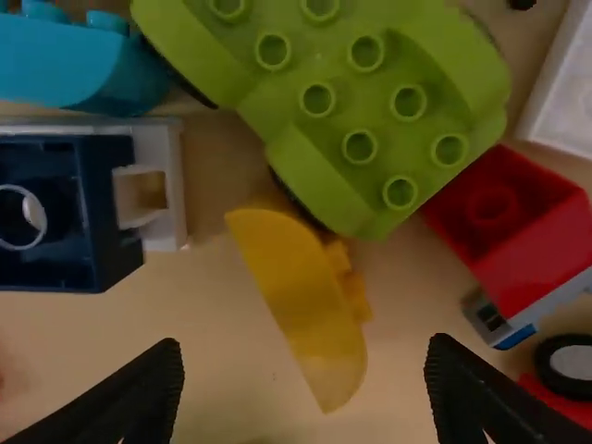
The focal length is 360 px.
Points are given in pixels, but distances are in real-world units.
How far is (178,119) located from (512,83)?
0.106 meters

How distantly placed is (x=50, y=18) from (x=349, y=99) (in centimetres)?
7.6

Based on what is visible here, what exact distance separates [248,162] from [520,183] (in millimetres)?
82

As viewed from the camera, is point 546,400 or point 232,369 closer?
point 546,400

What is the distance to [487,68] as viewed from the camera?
3.26 inches

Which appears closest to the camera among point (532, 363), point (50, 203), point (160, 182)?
point (50, 203)

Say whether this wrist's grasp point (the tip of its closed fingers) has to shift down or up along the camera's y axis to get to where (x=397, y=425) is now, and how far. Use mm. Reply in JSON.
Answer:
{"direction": "down", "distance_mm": 45}

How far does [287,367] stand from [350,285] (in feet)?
0.180

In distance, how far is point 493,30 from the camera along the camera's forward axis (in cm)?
10.9

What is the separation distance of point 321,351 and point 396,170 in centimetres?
5.4

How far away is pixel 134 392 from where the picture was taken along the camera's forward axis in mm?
68

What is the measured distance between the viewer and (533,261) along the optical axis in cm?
9.6

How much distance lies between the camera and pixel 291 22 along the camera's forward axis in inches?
3.59

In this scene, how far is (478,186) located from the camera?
0.348ft

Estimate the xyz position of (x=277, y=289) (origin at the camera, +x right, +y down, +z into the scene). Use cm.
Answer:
(-0.7, 1.7, 9.7)

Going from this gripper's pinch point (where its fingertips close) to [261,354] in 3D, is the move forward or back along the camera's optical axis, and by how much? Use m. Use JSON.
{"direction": "forward", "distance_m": 0.044}

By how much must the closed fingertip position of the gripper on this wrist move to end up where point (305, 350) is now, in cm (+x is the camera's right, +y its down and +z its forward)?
(0.0, 0.1, 0.6)

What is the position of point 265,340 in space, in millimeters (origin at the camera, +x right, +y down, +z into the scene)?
(-15, 44, 137)

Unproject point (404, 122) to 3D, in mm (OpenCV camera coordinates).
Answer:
(26, -27, 94)

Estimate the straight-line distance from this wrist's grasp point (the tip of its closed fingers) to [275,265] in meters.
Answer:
0.025

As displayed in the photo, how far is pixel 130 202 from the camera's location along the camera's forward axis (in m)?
0.103

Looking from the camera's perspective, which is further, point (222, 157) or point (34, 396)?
point (34, 396)

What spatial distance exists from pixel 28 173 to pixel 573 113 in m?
0.140

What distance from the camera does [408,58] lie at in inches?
3.55

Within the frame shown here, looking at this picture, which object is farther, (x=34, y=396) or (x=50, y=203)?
(x=34, y=396)

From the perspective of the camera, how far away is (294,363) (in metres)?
0.139

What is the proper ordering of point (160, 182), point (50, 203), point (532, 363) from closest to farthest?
1. point (50, 203)
2. point (160, 182)
3. point (532, 363)
